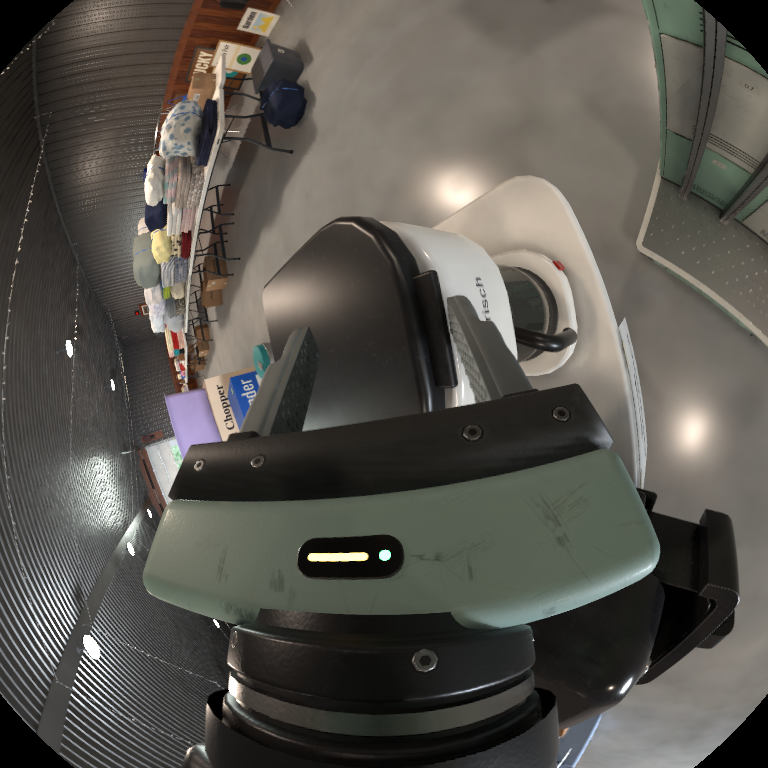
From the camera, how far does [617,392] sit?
321mm

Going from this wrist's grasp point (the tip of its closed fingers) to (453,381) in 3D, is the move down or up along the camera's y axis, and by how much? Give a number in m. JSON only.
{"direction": "down", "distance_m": 0.028}

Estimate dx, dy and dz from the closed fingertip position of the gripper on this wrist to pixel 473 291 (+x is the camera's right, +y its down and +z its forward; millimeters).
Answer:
(60, -32, 32)

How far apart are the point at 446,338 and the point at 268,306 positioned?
0.773 ft

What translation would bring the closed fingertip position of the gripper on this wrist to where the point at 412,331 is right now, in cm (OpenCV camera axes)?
(1.6, 0.3, -0.3)

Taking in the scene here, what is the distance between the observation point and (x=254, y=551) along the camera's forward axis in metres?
0.047

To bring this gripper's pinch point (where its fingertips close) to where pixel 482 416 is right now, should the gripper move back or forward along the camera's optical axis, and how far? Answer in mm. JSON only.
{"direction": "back", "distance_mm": 88}

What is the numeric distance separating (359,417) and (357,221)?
0.129 meters

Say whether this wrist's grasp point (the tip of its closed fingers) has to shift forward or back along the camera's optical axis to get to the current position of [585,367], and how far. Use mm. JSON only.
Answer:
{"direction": "forward", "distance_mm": 201}

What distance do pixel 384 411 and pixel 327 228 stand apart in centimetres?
12.7

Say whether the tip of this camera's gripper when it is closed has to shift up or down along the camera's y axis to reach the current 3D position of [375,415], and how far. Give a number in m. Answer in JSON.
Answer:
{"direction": "down", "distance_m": 0.049}

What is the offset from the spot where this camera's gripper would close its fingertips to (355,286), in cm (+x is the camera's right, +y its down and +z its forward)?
(-1.5, -2.9, 2.1)

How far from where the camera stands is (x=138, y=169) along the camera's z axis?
350.7 centimetres

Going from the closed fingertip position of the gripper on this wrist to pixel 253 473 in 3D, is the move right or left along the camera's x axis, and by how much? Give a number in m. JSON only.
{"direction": "left", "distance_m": 0.029}

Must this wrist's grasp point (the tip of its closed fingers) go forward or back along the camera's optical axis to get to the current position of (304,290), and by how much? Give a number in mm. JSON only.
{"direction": "forward", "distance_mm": 75}

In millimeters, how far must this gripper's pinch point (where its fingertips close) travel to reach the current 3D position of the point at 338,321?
56

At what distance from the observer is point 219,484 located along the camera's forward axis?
0.063 m

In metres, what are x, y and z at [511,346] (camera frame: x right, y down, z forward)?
(0.099, -0.029, 0.216)

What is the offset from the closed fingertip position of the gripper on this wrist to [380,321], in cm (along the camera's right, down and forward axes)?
(0.0, -0.5, 1.2)

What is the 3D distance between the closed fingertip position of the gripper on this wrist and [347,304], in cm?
4.4
